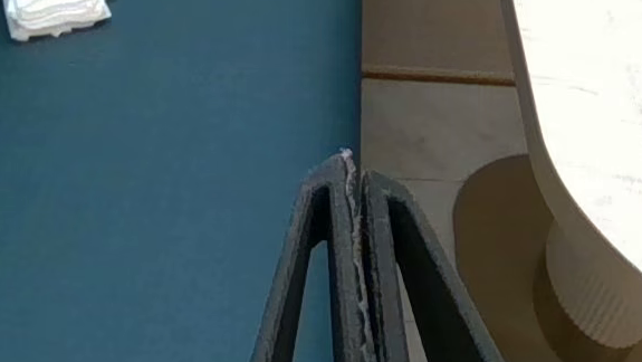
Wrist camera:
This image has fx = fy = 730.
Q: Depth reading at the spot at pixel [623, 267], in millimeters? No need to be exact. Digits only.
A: 330
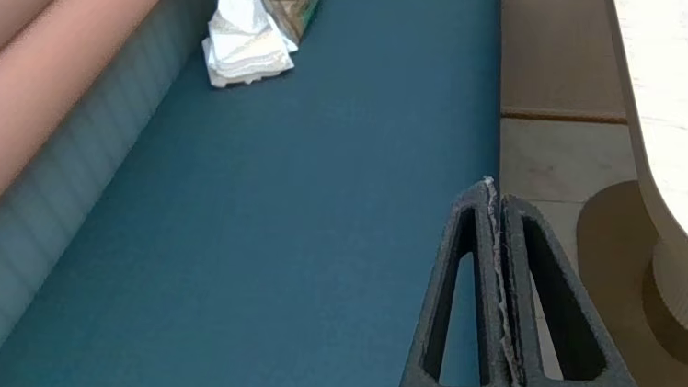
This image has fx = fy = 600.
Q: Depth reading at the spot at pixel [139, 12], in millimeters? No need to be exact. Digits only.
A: 863
